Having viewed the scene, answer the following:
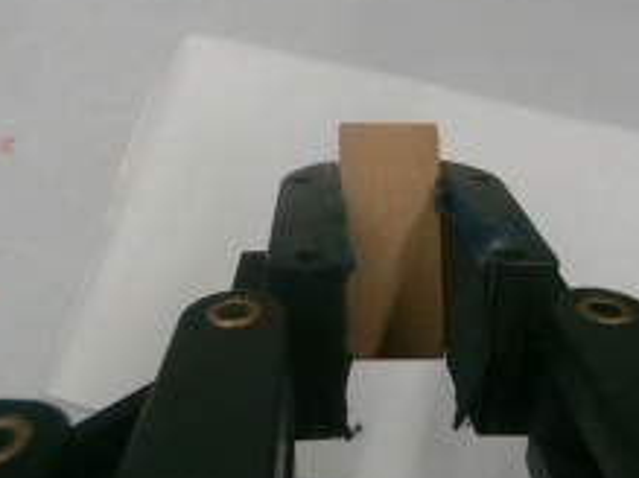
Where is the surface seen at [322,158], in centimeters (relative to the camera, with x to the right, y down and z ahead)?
(0.1, -2.2, 17.3)

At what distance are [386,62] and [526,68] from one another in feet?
0.130

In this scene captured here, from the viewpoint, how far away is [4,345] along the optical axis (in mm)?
162

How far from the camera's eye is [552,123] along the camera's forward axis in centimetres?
17.0

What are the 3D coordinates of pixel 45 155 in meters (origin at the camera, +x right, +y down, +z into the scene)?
(-0.077, -0.023, 0.182)

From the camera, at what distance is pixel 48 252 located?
17.1cm

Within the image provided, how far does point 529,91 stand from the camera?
17.5 cm

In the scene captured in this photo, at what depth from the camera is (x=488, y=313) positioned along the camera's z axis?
0.271 feet

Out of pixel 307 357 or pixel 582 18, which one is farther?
pixel 582 18

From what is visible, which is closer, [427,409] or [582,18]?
[427,409]

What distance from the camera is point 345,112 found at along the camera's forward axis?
178 mm

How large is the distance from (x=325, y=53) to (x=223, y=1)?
1.48 inches

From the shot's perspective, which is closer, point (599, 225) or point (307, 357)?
point (307, 357)

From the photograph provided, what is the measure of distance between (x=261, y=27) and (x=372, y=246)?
11.2 centimetres

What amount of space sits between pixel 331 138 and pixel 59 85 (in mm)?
82

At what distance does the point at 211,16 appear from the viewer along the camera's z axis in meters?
0.195

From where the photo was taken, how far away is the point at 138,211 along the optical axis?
172mm

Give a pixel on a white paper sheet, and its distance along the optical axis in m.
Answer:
(625, 217), 0.158 m
